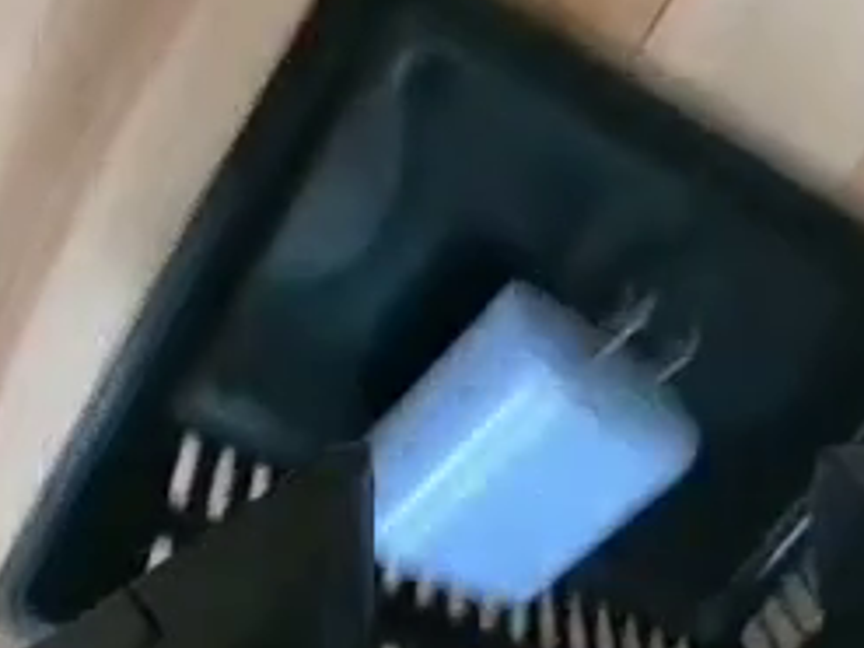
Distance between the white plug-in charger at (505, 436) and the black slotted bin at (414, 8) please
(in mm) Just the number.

68

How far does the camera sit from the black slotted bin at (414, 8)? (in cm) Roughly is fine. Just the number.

16

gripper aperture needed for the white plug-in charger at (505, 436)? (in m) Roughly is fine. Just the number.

0.05

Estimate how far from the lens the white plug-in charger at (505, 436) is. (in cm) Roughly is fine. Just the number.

18

